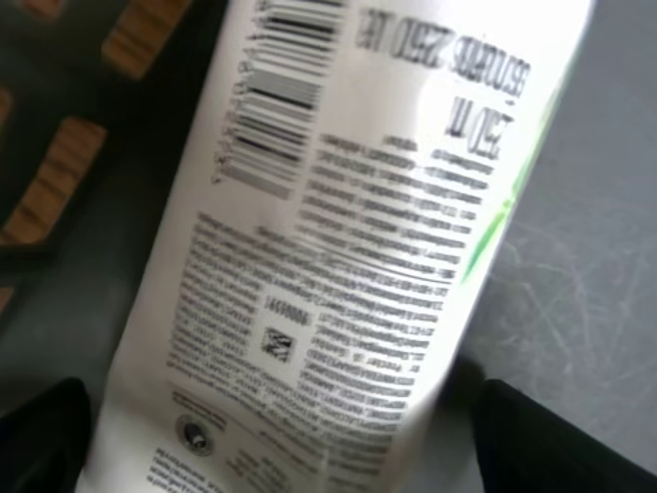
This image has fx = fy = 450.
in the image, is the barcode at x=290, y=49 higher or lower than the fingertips Higher
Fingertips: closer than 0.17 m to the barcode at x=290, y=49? Yes
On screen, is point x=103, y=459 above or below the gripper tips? Below
